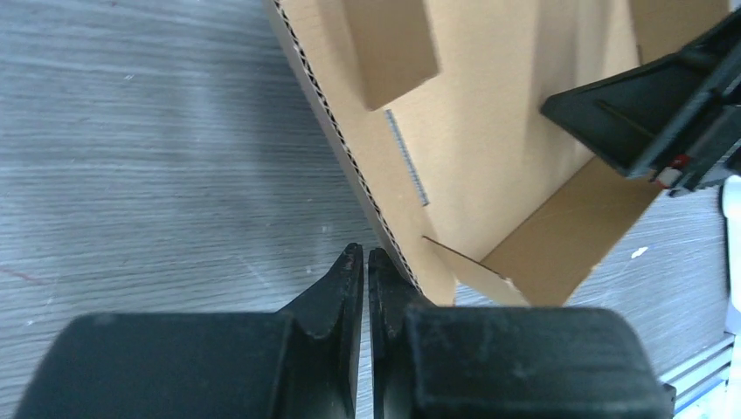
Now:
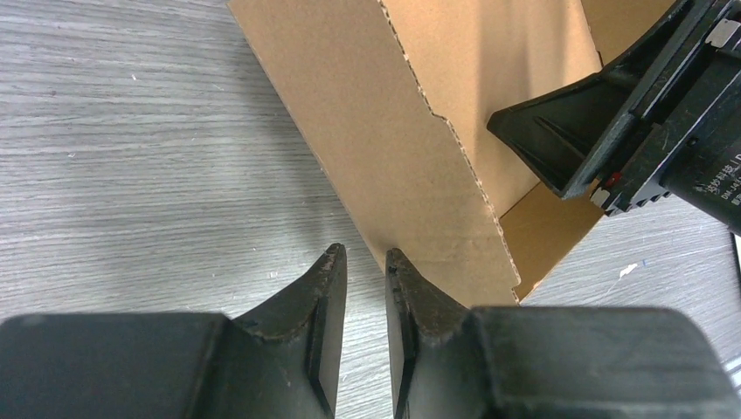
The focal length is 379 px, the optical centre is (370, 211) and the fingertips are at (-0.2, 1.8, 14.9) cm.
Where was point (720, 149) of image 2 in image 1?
out of view
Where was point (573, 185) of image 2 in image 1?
[640, 164]
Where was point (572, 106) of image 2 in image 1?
[640, 88]
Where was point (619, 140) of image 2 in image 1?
[689, 121]
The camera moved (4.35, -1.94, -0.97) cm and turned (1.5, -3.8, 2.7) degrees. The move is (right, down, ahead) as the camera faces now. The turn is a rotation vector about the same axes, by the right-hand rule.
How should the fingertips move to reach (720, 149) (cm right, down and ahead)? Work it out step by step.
Same point in image 1: out of view, so can't triangulate
Estimated depth ≈ 15.8 cm
Right of the camera ≈ 14.8 cm
Down from the camera ≈ -2.6 cm
From the fingertips = (right, down, depth) - fingertips = (14.8, -2.6, 15.8) - (-0.2, 1.8, 14.9) = (15.0, -4.4, 0.9) cm
Would closing now pinch that exact spot? no
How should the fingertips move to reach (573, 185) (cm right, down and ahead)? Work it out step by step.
Same point in image 1: (640, 164)
Lens distortion: small
Without the rotation = (640, 164) rotated by (-1.5, 3.8, -2.7) degrees = (676, 158)
Shift in x = 676 - 573 = 103 px
Pixels from centre = 676 - 370 = 306 px
Depth = (focal length × move right - pixels from centre × move ahead) / shift = (379 × 4.35 - 306 × (-0.97)) / 103 = (1648.65 - (-296.82)) / 103 = 1945.47 / 103 = 18.9 cm
Right of the camera = (x - centre x) × depth / focal length = (573 - 370) × 18.9 / 379 = 10.1 cm
Down from the camera = (y - centre y) × depth / focal length = (185 - 211) × 18.9 / 379 = -1.3 cm
From the fingertips = (right, down, depth) - fingertips = (10.1, -1.3, 18.9) - (-0.2, 1.8, 14.9) = (10.3, -3.1, 4.0) cm
Would closing now pinch that exact spot? no
